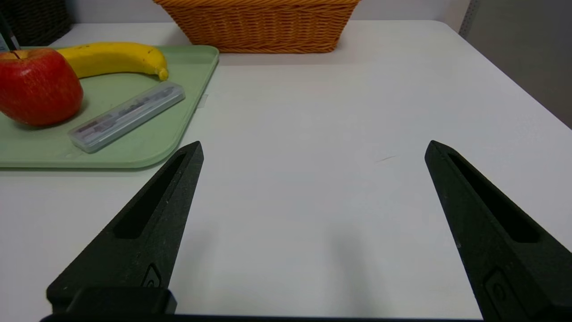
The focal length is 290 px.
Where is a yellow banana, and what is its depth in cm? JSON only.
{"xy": [96, 58], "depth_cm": 38.1}
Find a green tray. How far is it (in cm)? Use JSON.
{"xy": [34, 148], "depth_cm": 28.4}
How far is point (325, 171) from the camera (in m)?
0.256
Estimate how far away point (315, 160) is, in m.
0.268
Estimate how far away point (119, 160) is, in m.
0.269
